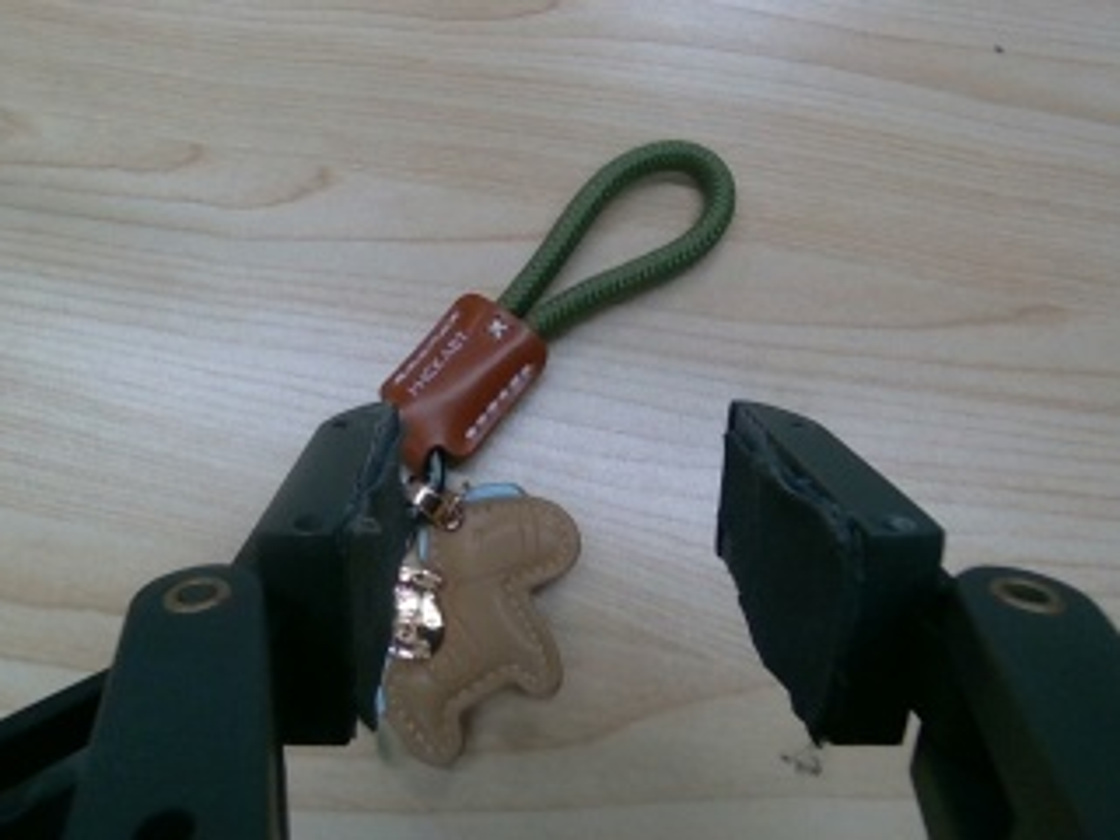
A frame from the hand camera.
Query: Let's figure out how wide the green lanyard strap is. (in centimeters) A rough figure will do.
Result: approximately 3 cm
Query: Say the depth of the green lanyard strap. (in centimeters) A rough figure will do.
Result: approximately 18 cm
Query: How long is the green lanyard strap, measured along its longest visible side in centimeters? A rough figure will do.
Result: approximately 6 cm
